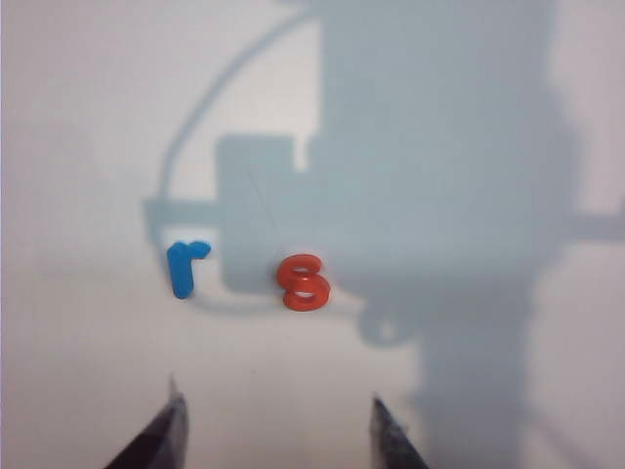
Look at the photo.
Operator: Could you check which is nearer to the camera, the spot at 525,100 or the spot at 171,349? Reply in plain English.
Robot: The closer one is the spot at 525,100.
Operator: depth from camera for the spot at 334,72
Answer in metres. Reply in plain English.
Robot: Maybe 0.158 metres.
Operator: Can you tell how far the spot at 229,424 is from the camera (metres)? Reply in plain English.
Robot: 0.210 metres or so.
Operator: Find the depth of the spot at 479,26. Answer in metres. Reply in plain English.
Robot: That's 0.150 metres.
